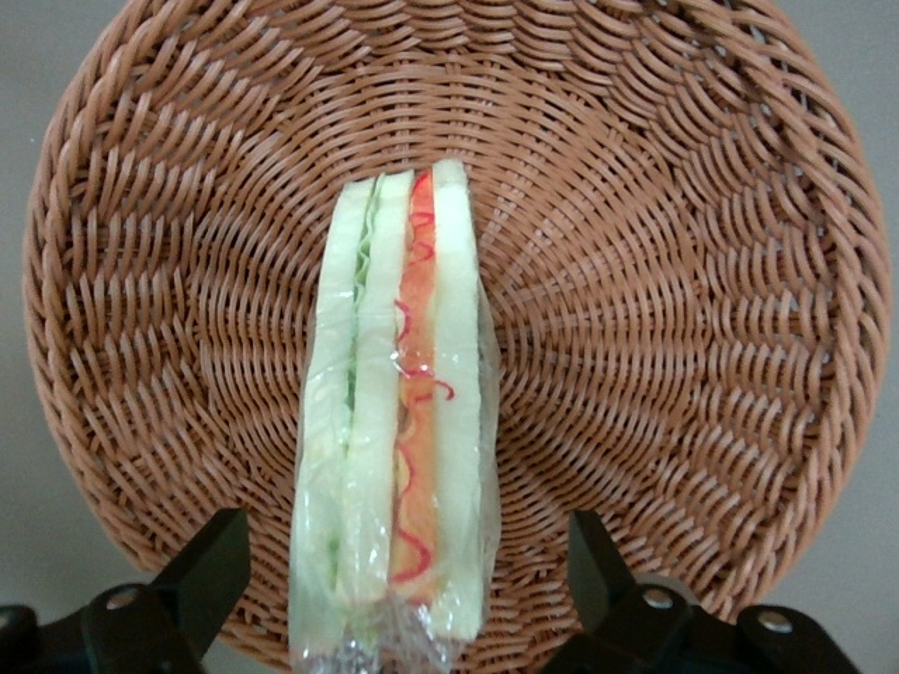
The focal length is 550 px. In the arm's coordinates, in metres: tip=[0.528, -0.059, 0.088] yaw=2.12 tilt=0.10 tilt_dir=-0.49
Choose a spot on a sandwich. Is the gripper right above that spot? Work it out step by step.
Sandwich: at (396, 421)
Going straight down, the gripper lands at: (412, 518)
Gap right in the picture ≈ -0.002 m
Gap up in the picture ≈ 0.035 m
Picture right, in the arm's axes = (cos(yaw), sin(yaw)) = (cos(2.12), sin(2.12)) = (-0.522, 0.853)
Picture up, in the arm's axes = (-sin(yaw), cos(yaw)) = (-0.853, -0.522)
Move = gap right · picture right + gap up · picture up = -0.002 · (-0.522, 0.853) + 0.035 · (-0.853, -0.522) = (-0.029, -0.020) m
Target = tip + move = (0.528, -0.059) + (-0.029, -0.020) = (0.499, -0.079) m
Distance to move = √((-0.029)² + (-0.020)²) = 0.035 m
Lined up (within 0.02 m)? 0.035 ≥ 0.02, so no
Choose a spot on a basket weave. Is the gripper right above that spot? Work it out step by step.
Basket weave: at (676, 323)
Going straight down, the gripper lands at: (412, 518)
Gap right in the picture ≈ 0.096 m
Gap up in the picture ≈ 0.046 m
Picture right, in the arm's axes = (cos(yaw), sin(yaw)) = (cos(2.12), sin(2.12)) = (-0.522, 0.853)
Picture up, in the arm's axes = (-sin(yaw), cos(yaw)) = (-0.853, -0.522)
Move = gap right · picture right + gap up · picture up = 0.096 · (-0.522, 0.853) + 0.046 · (-0.853, -0.522) = (-0.089, 0.058) m
Target = tip + move = (0.528, -0.059) + (-0.089, 0.058) = (0.439, -0.001) m
Distance to move = √((-0.089)² + 0.058²) = 0.106 m
Lined up (within 0.02 m)? 0.106 ≥ 0.02, so no
